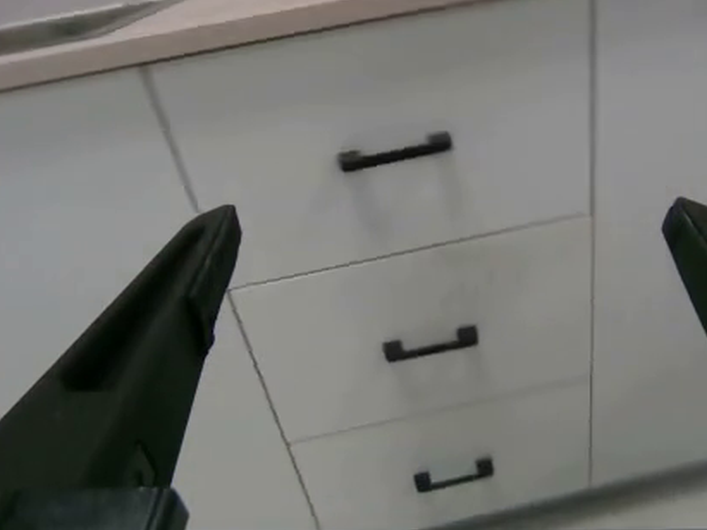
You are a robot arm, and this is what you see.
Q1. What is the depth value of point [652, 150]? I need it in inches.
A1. Around 20.4 in.

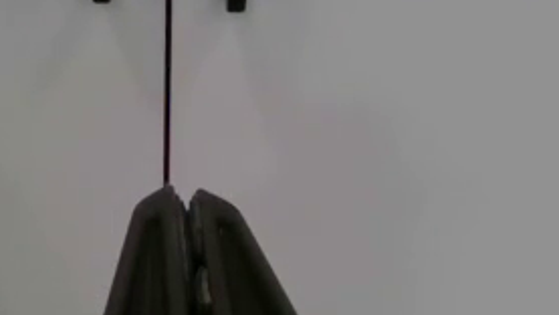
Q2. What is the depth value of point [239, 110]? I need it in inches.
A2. Around 18.0 in.

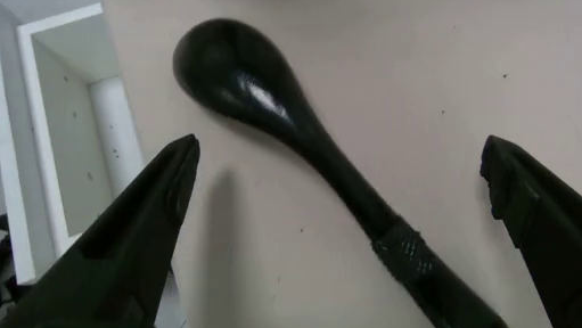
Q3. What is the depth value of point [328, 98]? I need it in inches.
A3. Around 6.0 in.

